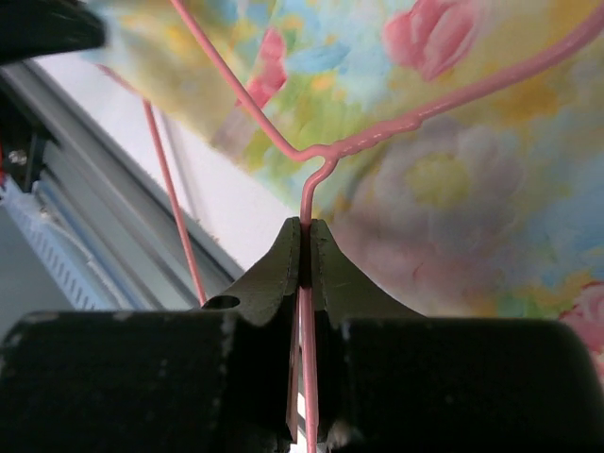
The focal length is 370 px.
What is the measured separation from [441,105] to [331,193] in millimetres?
66

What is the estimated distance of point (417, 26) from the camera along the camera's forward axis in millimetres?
149

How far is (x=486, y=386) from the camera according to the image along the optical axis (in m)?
0.036

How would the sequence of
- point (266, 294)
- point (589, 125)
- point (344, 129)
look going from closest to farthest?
point (266, 294) < point (589, 125) < point (344, 129)

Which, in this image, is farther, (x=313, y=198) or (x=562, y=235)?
(x=313, y=198)

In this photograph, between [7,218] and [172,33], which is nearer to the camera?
[172,33]

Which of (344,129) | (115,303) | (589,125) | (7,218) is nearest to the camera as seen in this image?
(589,125)

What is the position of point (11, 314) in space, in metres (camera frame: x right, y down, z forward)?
(-0.335, 0.105, 0.410)

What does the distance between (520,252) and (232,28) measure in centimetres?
17.3

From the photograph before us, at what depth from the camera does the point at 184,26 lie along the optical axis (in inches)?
7.46

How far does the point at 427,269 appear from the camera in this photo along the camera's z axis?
154 millimetres

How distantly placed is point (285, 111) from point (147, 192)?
129mm

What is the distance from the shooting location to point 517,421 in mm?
35

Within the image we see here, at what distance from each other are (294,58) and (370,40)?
3.8 centimetres

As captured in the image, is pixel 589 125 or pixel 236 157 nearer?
pixel 589 125

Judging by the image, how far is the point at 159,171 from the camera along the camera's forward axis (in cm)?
25.8

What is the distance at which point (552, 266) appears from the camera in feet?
0.426

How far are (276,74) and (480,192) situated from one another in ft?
0.400

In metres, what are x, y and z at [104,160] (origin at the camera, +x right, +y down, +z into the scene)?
(-0.165, -0.049, 0.295)

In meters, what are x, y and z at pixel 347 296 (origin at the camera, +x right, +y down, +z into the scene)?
(0.008, 0.016, 0.080)

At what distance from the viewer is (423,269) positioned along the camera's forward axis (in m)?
0.156

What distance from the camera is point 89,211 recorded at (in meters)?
0.313

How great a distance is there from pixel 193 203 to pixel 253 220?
2.06 inches
